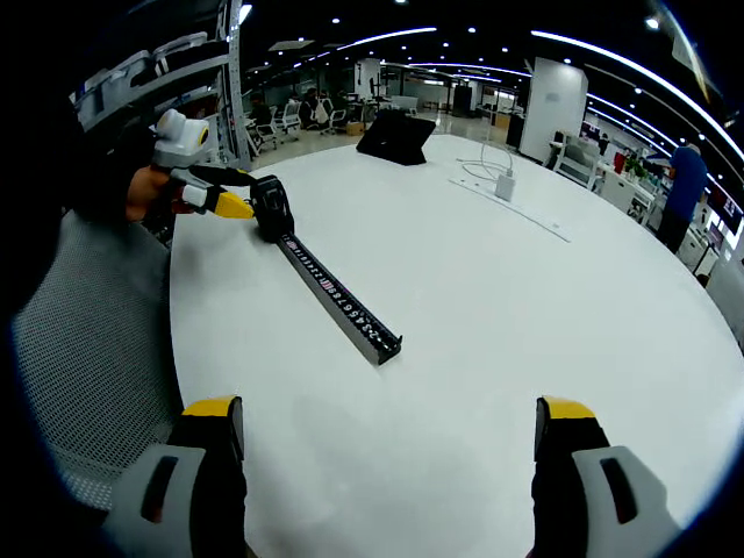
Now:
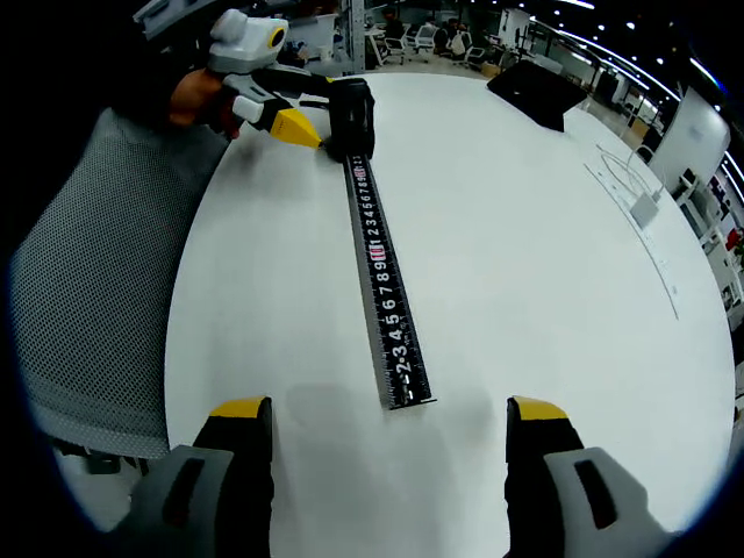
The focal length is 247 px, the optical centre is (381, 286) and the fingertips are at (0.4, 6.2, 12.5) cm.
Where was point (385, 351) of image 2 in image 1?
[363, 336]
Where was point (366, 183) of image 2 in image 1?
[299, 249]
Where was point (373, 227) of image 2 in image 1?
[317, 272]
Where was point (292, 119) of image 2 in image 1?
[231, 198]
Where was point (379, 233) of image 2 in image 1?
[322, 274]
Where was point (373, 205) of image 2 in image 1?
[311, 260]
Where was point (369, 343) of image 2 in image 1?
[350, 341]
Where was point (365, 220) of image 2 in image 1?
[310, 270]
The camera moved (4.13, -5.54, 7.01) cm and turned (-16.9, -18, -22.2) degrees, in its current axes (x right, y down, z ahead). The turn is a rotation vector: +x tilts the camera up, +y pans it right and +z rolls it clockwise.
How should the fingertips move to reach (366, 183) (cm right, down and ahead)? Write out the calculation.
Match in image 1: (299, 249)
Lens distortion: too large to triangulate
Estimated depth ≈ 20.9 cm
Right of the camera ≈ -1.4 cm
Down from the camera ≈ -9.3 cm
From the fingertips = (right, down, depth) − fingertips = (-1.4, -9.3, 20.9) − (0.4, 6.2, 12.5) = (-1.8, -15.5, 8.4) cm
Between the fingers? no
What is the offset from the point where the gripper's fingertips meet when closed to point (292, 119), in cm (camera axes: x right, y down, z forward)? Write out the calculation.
Match in image 1: (231, 198)
Lens distortion: large, but it mostly cancels out here
With the camera's turn undone = (231, 198) rotated by (16.9, 18, 22.2) degrees = (363, 79)
Disparity in x = 363 − 292 = 71 px
Pixels from centre = 363 − 381 = -18 px
Depth = (focal length × move right − pixels from centre × move ahead) / disparity = (247 × 4.13 − (-18) × 7.01) / 71 = (1020.11 − (-126.18)) / 71 = 1146.29 / 71 = 16.1 cm
Right of the camera ≈ -7.5 cm
Down from the camera ≈ -13.8 cm
From the fingertips = (right, down, depth) − fingertips = (-7.5, -13.8, 16.1) − (0.4, 6.2, 12.5) = (-7.9, -20.0, 3.6) cm
Between the fingers? no
